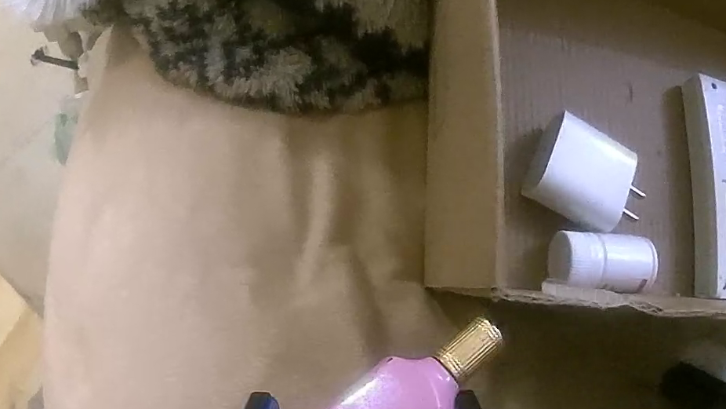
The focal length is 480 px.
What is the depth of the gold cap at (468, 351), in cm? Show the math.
True size ~ 1.6 cm
Opposite edges: (446, 371), (496, 327)
Apparent size = sqrt((496 - 446)**2 + (371 - 327)**2) = 67 px
Depth = focal length * true size / apparent size = 480 * 1.6 / 67 = 11.5 cm
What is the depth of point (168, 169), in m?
0.221
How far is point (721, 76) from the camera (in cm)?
21.7
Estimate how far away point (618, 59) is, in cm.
21.7
